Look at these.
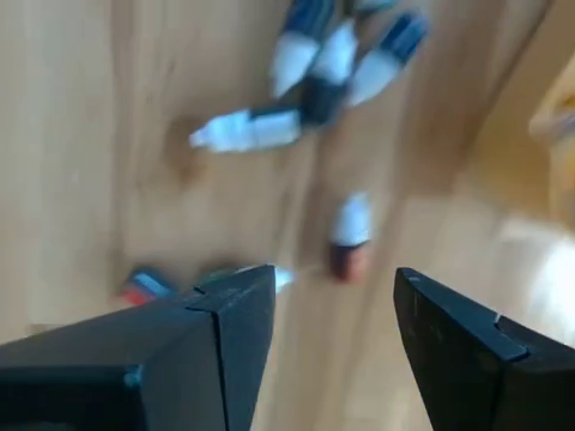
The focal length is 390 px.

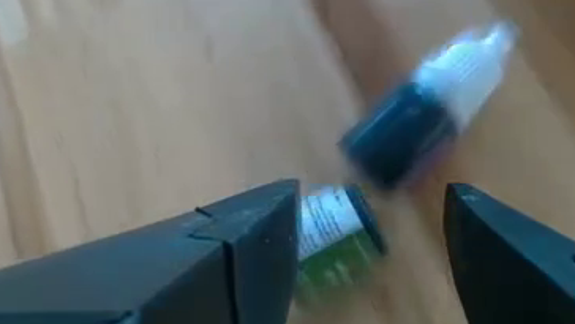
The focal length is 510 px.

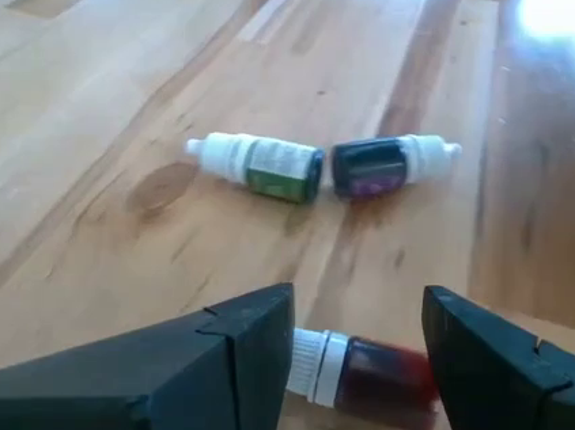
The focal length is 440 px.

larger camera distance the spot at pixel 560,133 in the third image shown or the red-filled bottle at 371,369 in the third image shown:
the spot at pixel 560,133 in the third image shown
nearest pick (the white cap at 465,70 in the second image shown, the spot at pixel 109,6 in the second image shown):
the white cap at 465,70 in the second image shown
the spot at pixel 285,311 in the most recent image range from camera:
9 cm
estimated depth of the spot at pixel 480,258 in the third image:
14 cm
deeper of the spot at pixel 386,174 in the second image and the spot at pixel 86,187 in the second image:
the spot at pixel 86,187 in the second image
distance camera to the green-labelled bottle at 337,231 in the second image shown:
11 cm
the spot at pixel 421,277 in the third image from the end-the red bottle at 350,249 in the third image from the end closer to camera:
the spot at pixel 421,277 in the third image from the end
